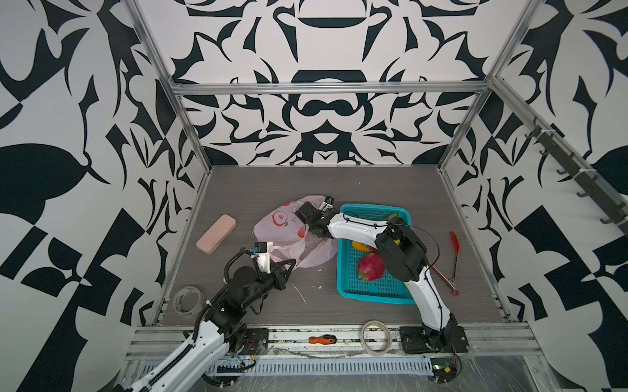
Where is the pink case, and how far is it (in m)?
(225, 224), 0.991 m
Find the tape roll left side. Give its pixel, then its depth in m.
(182, 291), 0.814 m
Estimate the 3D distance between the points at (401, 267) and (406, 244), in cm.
6.8
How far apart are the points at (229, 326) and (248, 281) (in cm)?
10.9
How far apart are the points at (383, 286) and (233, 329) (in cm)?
50.9
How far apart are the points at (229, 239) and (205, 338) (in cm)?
46.4
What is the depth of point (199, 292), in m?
0.812
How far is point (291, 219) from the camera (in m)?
0.917
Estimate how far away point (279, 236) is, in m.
0.881
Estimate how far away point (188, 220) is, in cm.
110.5
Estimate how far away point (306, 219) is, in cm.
78.8
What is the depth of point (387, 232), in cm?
59.8
